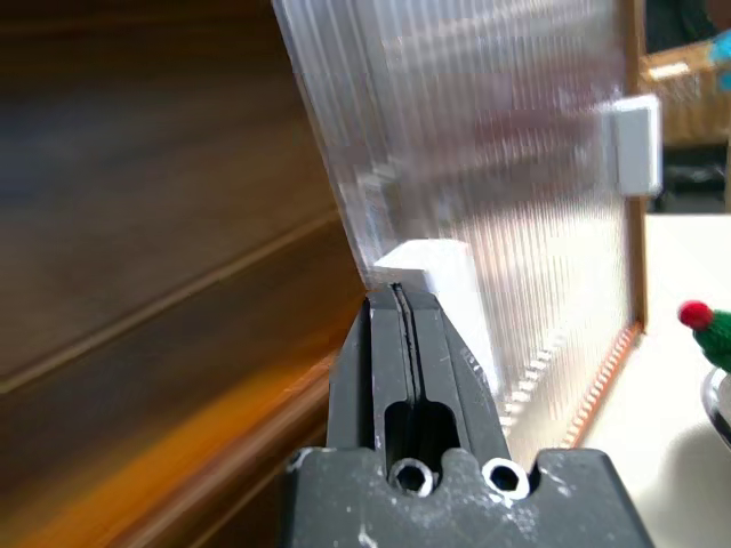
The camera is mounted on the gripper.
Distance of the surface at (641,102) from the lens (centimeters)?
26.3 cm
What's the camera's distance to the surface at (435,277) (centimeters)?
11.1 cm
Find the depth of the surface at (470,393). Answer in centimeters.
7.3 cm
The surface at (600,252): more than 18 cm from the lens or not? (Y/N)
Y
